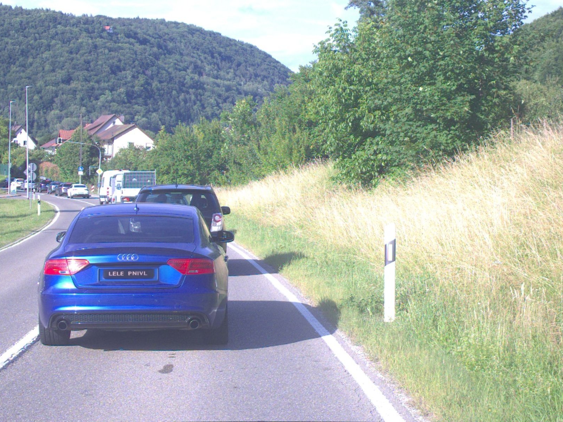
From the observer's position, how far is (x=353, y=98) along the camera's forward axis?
1592 inches

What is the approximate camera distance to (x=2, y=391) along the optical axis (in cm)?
907

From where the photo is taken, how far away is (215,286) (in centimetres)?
1085

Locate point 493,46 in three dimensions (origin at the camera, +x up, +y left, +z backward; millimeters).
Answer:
(4638, -5998, -34235)

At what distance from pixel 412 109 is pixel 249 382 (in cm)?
2646

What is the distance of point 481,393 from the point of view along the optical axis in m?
8.61

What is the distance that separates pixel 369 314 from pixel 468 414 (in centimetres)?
614

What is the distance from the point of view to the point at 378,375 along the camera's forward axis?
1008 centimetres

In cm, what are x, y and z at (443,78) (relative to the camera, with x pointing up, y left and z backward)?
(385, -472, -3516)

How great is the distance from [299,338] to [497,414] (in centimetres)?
486

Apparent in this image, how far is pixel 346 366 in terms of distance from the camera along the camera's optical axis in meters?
10.5

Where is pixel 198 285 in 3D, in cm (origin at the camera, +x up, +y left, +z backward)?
(-67, 74, -1078)

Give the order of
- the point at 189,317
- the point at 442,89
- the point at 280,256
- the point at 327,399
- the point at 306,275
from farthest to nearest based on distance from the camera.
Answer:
the point at 442,89
the point at 280,256
the point at 306,275
the point at 189,317
the point at 327,399

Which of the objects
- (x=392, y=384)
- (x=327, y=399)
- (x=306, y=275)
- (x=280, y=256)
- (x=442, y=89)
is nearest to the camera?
(x=327, y=399)

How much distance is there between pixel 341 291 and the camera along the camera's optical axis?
1652cm

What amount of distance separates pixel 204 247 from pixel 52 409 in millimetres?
3008

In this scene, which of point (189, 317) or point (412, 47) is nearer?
point (189, 317)

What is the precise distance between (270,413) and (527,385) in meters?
1.77

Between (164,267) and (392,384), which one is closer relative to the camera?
(392,384)

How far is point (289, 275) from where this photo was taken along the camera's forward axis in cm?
2128

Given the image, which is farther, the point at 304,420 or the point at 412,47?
the point at 412,47

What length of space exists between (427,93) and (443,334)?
2341 cm

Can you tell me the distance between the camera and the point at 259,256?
27259 mm
